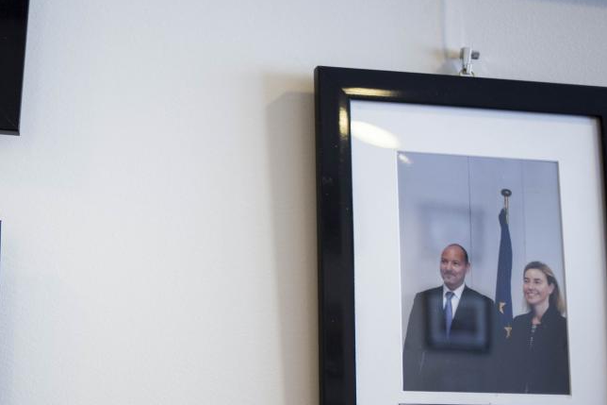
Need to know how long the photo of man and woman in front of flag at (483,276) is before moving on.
19.9 cm
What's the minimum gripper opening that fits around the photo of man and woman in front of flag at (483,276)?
13.6 cm
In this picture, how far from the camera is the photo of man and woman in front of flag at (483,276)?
103.1 cm
